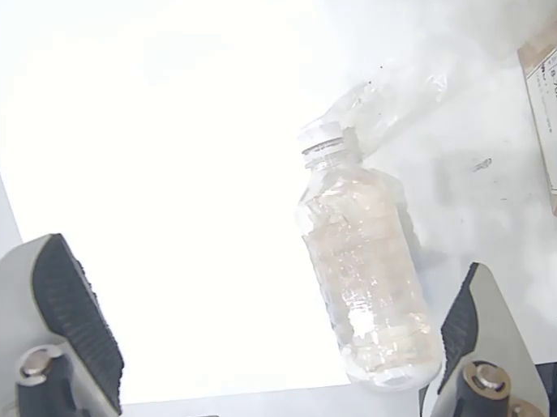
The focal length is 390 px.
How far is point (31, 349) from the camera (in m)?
0.086
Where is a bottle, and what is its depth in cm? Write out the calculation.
Pixel: (388, 341)
Edge pixels: (326, 122), (399, 389)
Span in the image = √((399 − 326)² + (389 − 122)²) = 277 px
Actual span ≈ 18.4 cm
Depth = focal length × actual span / span in the image = 390 × 18.4 / 277 = 25.9 cm
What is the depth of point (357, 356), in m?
0.265
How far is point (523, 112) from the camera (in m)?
0.245
